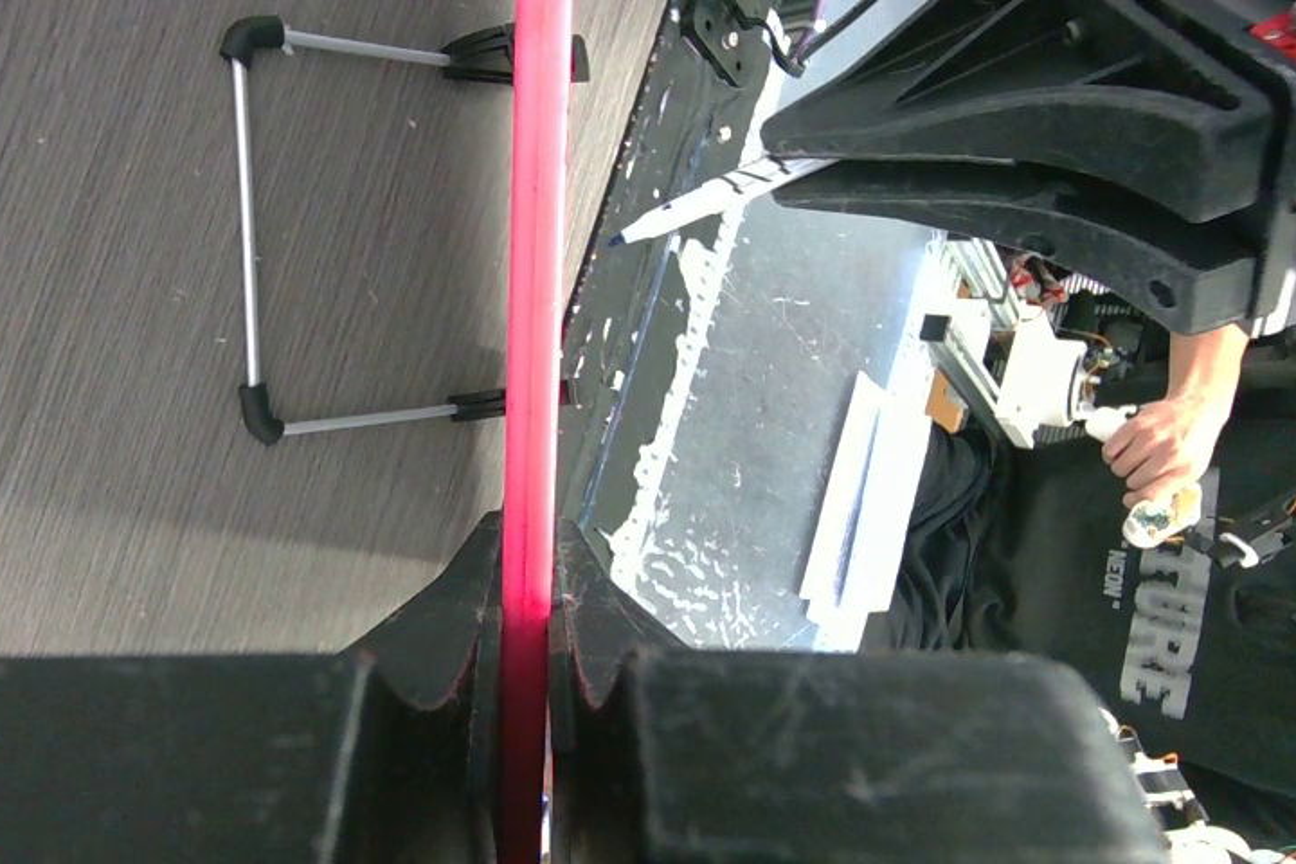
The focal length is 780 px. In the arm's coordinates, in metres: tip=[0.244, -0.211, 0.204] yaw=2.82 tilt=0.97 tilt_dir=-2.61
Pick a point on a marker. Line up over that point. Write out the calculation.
Marker: pixel (729, 189)
Spot straight below the gripper: (165, 411)
Offset right in the picture ≈ 0.120 m
Offset up in the picture ≈ 0.075 m
Picture right, in the arm's axes = (cos(yaw), sin(yaw)) = (cos(2.82), sin(2.82)) = (-0.949, 0.316)
Picture up, in the arm's axes = (-sin(yaw), cos(yaw)) = (-0.316, -0.949)
Move = offset right × picture right + offset up × picture up = 0.120 × (-0.949, 0.316) + 0.075 × (-0.316, -0.949) = (-0.138, -0.033) m
Goal = tip + move = (0.244, -0.211) + (-0.138, -0.033) = (0.106, -0.244) m
Distance to move = √((-0.138)² + (-0.033)²) = 0.142 m
Lined up to begin with (within 0.02 m)? 0.142 ≥ 0.02, so no
